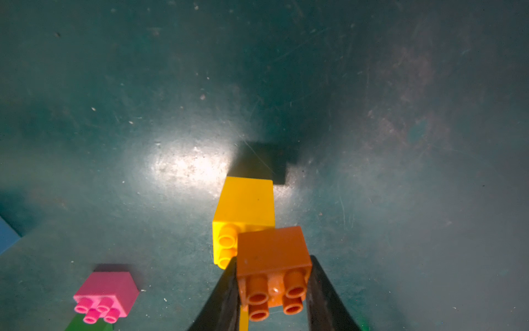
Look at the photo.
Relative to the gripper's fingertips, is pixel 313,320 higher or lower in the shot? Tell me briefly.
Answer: Pixel 313,320 is lower in the shot.
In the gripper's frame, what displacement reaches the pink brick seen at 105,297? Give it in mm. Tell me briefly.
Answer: It's 131 millimeters left, 69 millimeters down and 25 millimeters forward.
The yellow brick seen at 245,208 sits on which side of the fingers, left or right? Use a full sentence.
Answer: From the hand's current position, the yellow brick seen at 245,208 is to the left.
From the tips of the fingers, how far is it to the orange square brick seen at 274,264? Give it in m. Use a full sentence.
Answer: The distance from the fingertips to the orange square brick seen at 274,264 is 0.03 meters.
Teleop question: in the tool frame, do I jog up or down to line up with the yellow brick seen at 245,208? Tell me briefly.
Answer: The gripper should go up.
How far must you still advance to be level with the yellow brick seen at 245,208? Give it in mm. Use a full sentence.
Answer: Depth-wise, along the approach, the yellow brick seen at 245,208 lies in front of the fingers by 18 millimeters.
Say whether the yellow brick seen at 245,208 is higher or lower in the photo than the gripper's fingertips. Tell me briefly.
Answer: The yellow brick seen at 245,208 is higher in the photo.
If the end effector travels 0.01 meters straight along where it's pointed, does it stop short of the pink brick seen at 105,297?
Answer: Yes
